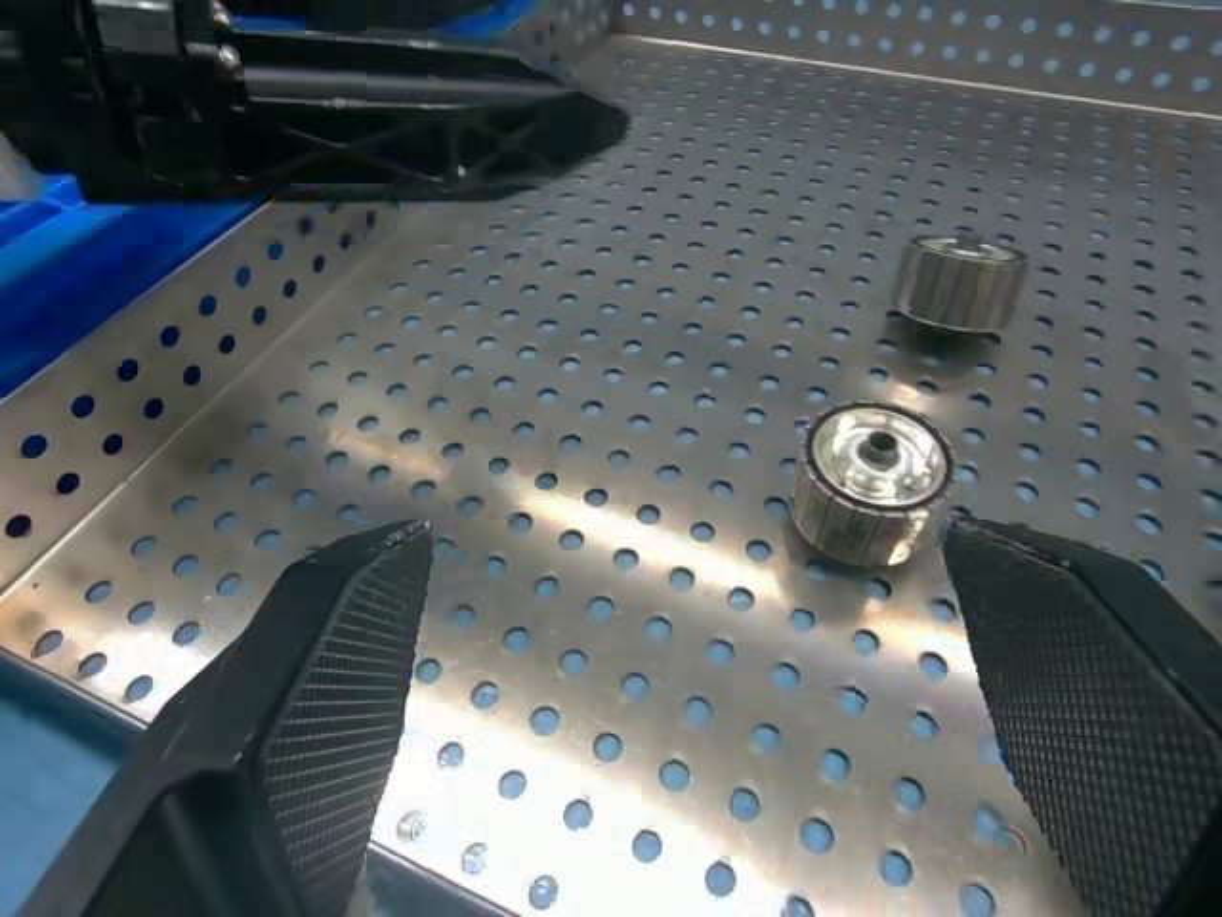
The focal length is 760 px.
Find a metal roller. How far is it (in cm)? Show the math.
Location: (875, 463)
Opposite edges: (861, 564), (882, 405)
Size in the image = √((882 - 861)² + (564 - 405)²) = 160 px
Physical size ≈ 4.2 cm
Distance = focal length · physical size / size in the image = 760 · 4.2 / 160 = 19.9 cm
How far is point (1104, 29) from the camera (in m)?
0.359
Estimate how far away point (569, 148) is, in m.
0.177
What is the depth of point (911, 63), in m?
0.392
